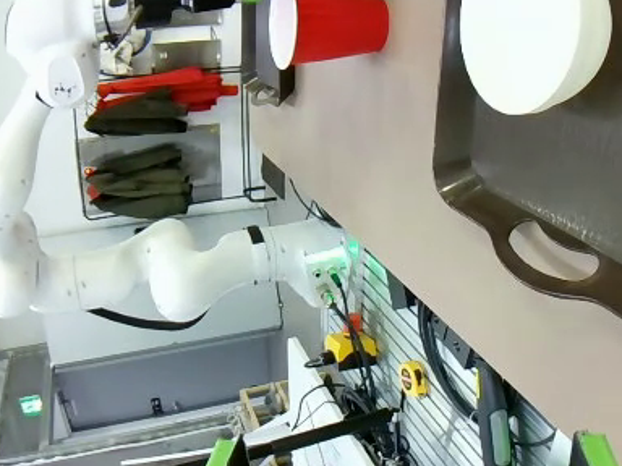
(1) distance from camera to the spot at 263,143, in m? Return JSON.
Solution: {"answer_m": 1.17}
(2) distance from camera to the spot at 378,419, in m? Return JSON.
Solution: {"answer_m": 1.08}
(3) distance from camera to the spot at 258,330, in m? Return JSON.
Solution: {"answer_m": 4.58}
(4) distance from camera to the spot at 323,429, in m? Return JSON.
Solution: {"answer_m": 1.09}
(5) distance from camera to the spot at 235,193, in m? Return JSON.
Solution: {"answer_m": 4.68}
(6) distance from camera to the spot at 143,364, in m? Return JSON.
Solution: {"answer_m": 4.30}
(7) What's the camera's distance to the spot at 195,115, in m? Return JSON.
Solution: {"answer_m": 4.41}
